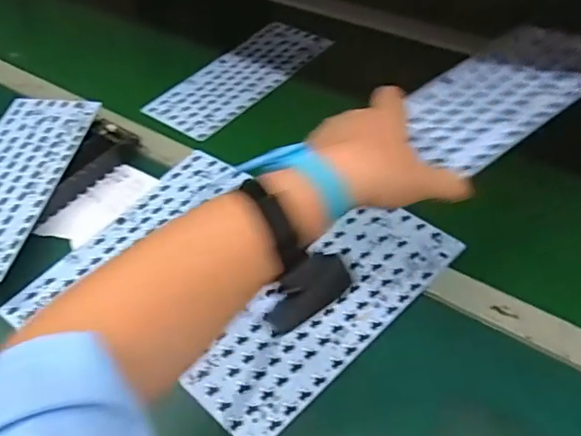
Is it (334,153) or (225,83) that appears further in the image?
(225,83)

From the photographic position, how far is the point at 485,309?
0.540m

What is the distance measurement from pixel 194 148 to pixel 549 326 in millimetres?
461

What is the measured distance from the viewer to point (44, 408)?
0.242 metres

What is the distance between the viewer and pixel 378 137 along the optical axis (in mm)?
417

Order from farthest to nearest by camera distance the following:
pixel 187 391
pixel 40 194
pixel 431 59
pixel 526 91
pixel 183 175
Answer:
pixel 431 59, pixel 183 175, pixel 40 194, pixel 526 91, pixel 187 391

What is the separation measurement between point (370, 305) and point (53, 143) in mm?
440

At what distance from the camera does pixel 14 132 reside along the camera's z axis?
69.8 cm

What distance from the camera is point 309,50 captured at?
90.1cm

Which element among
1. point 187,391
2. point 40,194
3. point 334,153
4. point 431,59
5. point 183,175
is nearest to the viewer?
point 334,153

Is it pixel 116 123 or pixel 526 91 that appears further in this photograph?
pixel 116 123

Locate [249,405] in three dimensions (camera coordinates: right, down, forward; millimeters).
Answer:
(-38, 164, 469)

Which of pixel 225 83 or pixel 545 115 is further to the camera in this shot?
pixel 225 83

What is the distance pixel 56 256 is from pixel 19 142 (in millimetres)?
182

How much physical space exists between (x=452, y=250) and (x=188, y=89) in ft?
1.504

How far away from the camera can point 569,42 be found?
60.5 centimetres

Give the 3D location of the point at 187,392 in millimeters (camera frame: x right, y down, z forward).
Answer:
(-92, 155, 473)

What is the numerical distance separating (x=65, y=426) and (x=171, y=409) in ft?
0.781

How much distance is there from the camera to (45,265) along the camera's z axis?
58.5cm

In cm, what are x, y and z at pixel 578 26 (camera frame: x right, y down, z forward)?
(43.3, -28.7, 91.7)

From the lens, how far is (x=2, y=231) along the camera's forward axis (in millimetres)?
572

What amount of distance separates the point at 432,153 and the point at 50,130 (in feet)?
1.590

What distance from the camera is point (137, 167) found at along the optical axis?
2.315 feet
